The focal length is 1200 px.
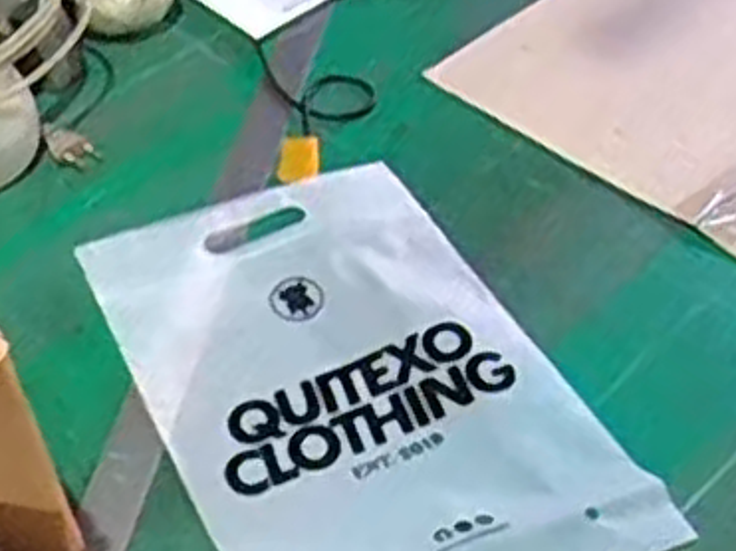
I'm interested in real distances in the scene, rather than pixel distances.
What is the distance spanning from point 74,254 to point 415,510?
0.302m

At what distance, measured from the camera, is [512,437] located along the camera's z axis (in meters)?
0.742

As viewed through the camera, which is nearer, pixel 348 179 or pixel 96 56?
pixel 348 179

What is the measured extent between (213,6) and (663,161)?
16.39 inches

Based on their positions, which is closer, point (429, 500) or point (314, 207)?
point (429, 500)

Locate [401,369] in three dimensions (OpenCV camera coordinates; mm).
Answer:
(21, 60, 775)

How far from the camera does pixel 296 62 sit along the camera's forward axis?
0.986 metres

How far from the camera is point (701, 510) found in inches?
27.85

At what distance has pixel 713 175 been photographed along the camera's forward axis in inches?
41.89

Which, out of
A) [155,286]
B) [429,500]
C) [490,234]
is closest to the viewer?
[429,500]

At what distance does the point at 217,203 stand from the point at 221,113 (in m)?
0.106

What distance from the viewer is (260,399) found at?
29.89 inches

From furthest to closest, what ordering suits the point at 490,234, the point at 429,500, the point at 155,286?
the point at 490,234
the point at 155,286
the point at 429,500

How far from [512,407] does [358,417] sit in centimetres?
9.6

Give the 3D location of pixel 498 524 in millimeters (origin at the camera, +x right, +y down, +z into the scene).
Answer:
(73, 140, 686)

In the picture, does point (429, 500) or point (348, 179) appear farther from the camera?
point (348, 179)

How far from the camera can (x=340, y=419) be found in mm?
752

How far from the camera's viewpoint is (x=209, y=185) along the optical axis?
2.919ft

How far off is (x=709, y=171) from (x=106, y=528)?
0.623m

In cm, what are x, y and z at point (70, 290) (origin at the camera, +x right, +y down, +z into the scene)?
(-20.2, 1.0, 80.1)

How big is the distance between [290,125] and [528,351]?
277 millimetres

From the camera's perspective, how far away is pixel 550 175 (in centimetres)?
90.6

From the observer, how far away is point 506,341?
2.601 feet
